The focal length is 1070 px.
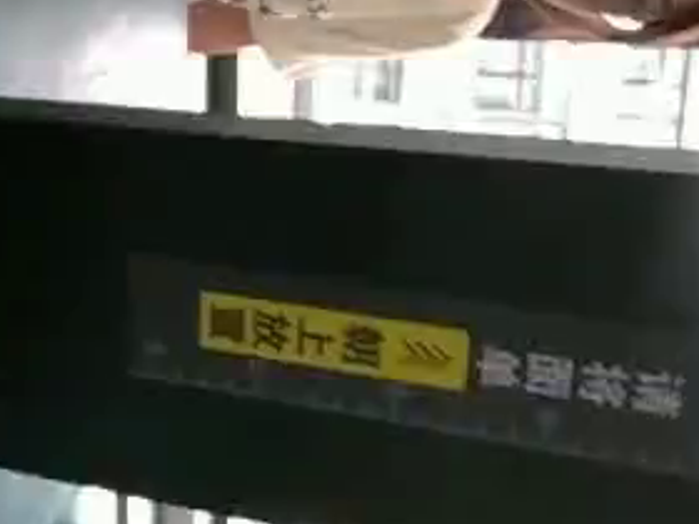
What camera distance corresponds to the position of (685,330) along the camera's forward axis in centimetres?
35.7

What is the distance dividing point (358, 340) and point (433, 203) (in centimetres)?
5.4

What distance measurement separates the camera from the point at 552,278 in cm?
36.0

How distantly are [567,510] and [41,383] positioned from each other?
0.189 meters

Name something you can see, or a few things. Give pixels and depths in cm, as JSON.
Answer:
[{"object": "post", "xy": [547, 393], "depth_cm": 36.9}]

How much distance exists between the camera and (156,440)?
39.8 centimetres

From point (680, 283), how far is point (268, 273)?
0.422ft

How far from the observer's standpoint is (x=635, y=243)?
35.3 cm

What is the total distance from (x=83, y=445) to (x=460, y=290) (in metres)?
0.153

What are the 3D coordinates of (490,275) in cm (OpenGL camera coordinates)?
(4.3, -0.4, -36.3)

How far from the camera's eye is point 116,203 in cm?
38.2

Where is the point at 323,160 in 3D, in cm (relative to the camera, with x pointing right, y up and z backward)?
(-1.0, 3.4, -36.4)

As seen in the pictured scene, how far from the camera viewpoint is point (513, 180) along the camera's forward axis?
1.162 feet

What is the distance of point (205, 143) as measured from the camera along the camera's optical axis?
0.371m

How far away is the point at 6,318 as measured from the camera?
15.74 inches
